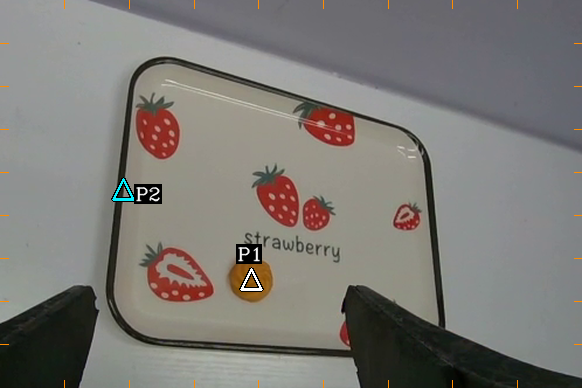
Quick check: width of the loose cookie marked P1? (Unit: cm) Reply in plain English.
The breadth of the loose cookie marked P1 is about 4.0 centimeters.

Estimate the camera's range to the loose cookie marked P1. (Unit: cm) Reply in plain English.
By my estimate, the loose cookie marked P1 is 40.7 centimeters from the camera.

